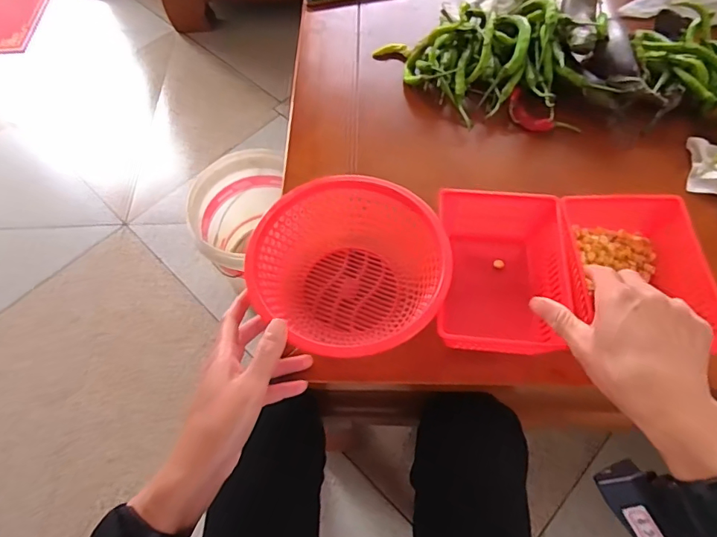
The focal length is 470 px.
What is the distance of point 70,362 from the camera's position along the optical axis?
994mm

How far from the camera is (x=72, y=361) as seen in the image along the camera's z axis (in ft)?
3.27

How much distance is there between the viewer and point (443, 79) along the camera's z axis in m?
0.59

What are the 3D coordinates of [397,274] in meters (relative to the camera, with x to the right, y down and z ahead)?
(0.039, 0.006, 0.488)

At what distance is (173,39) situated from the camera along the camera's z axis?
158.3 cm

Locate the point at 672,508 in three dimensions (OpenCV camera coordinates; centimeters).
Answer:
(19.9, 15.2, 30.6)

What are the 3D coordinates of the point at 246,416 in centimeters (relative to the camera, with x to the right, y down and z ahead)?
(-8.2, 10.8, 34.5)

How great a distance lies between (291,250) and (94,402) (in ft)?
2.41

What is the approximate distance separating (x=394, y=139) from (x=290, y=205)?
0.731ft

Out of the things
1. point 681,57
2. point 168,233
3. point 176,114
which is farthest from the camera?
point 176,114

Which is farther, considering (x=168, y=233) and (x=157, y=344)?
(x=168, y=233)

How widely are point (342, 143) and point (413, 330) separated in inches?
12.01

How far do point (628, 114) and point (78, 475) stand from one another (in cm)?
111.8

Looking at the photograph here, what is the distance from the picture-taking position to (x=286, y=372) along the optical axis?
0.44m

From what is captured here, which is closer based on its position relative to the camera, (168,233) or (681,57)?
(681,57)

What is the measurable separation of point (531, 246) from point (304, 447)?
0.33 m

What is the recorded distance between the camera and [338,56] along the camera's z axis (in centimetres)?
66.2

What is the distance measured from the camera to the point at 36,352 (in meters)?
0.98

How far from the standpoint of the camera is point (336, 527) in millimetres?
842

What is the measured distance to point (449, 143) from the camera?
0.62 m

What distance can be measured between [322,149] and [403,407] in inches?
14.42

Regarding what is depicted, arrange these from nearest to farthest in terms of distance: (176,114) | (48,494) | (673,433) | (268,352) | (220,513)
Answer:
(673,433) → (268,352) → (220,513) → (48,494) → (176,114)

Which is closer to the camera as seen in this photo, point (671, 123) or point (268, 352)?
point (268, 352)
